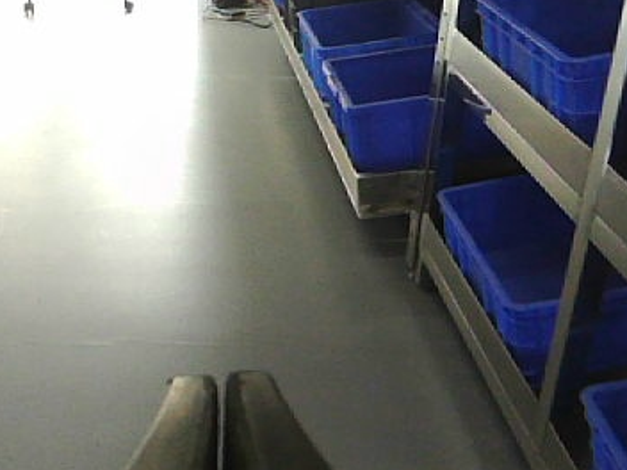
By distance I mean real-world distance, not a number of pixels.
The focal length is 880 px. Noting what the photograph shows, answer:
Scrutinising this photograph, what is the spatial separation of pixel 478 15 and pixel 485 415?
2.442ft

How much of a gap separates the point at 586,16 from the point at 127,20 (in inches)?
106.69

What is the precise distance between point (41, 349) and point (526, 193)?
3.246ft

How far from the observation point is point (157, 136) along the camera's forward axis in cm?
270.8

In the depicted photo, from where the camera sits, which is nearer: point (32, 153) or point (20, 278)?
point (20, 278)

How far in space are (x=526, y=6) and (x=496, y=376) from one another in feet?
2.071

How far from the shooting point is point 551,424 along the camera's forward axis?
1.308m

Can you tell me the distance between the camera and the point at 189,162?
2.541 m

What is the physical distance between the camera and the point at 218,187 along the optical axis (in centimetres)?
240.1

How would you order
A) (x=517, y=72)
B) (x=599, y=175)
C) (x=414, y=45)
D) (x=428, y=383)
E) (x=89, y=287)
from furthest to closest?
(x=414, y=45), (x=89, y=287), (x=428, y=383), (x=517, y=72), (x=599, y=175)

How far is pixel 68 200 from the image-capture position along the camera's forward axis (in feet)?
7.512

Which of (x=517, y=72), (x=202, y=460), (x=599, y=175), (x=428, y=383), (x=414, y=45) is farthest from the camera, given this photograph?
(x=414, y=45)

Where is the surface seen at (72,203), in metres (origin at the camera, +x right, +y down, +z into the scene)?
(-0.634, -0.081, 2.270)

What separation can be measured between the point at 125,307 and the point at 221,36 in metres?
2.119

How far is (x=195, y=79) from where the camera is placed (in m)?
3.223

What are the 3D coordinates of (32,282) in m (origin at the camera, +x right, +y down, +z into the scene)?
(-0.619, 0.106, 1.903)

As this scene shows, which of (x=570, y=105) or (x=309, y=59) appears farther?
(x=309, y=59)

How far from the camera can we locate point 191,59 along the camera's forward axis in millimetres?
3413

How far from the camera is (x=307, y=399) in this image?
5.268 ft

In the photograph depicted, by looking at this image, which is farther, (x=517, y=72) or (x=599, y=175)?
(x=517, y=72)

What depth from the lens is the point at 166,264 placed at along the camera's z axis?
2017 millimetres

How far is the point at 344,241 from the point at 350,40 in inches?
32.79

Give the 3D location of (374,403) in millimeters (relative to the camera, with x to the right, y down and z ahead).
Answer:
(107, 301, 1606)
